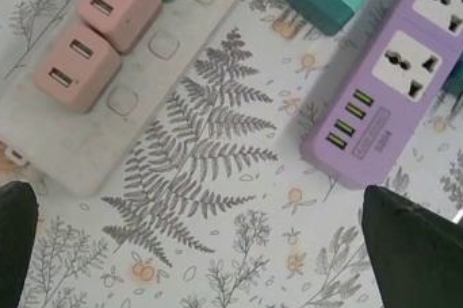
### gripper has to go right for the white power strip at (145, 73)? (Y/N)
N

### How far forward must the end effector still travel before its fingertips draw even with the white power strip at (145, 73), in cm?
14.7 cm

